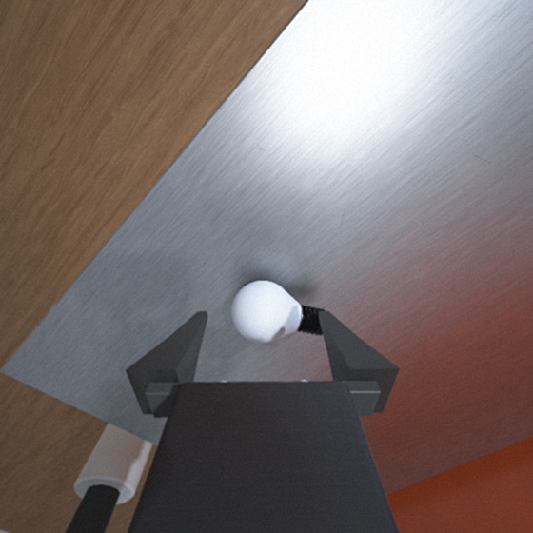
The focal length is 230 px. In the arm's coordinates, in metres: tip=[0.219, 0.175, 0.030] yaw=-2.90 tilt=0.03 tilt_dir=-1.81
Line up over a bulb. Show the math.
Bulb: at (271, 313)
Spot straight below the gripper: (262, 267)
Error right in the picture ≈ 0.007 m
Error up in the picture ≈ -0.017 m
Picture right, in the arm's axes = (cos(yaw), sin(yaw)) = (cos(-2.90), sin(-2.90)) = (-0.971, -0.239)
Picture up, in the arm's axes = (-sin(yaw), cos(yaw)) = (0.239, -0.971)
Move = error right × picture right + error up × picture up = 0.007 × (-0.971, -0.239) + (-0.017) × (0.239, -0.971) = (-0.011, 0.015) m
Target = tip + move = (0.219, 0.175) + (-0.011, 0.015) = (0.208, 0.190) m
Length of the move = √((-0.011)² + 0.015²) = 0.019 m
Lined up before the move (within 0.02 m)? 0.019 < 0.02, so yes
